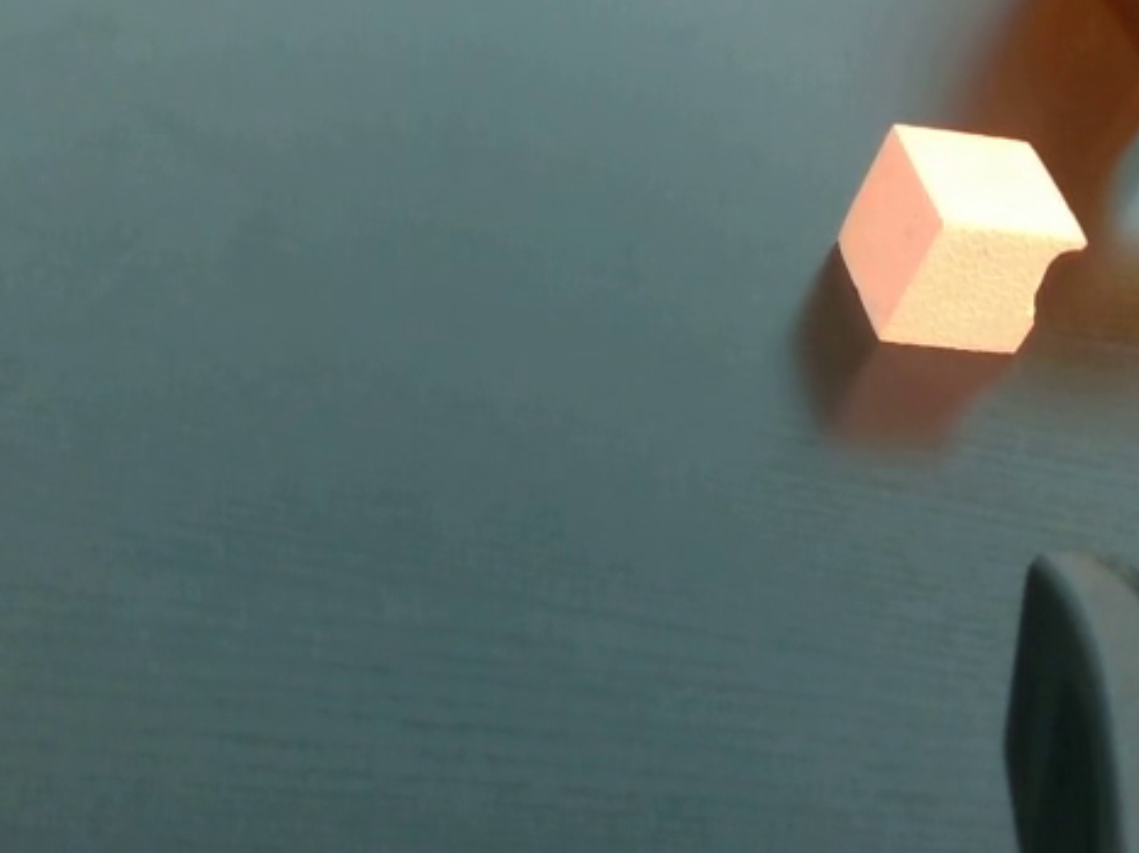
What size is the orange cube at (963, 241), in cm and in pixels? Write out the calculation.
True span ≈ 5.3 cm
Edge pixels: (844, 227), (1058, 253)
Apparent span = √((1058 - 844)² + (253 - 227)²) = 216 px
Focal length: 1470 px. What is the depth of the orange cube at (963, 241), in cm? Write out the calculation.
Distance = focal length × true span / apparent span = 1470 × 5.3 / 216 = 36.1 cm
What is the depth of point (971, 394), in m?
0.347
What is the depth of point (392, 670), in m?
0.250
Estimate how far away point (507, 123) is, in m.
0.384
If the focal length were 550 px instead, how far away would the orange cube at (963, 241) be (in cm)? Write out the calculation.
Distance = focal length × true span / apparent span = 550 × 5.3 / 216 = 13.5 cm
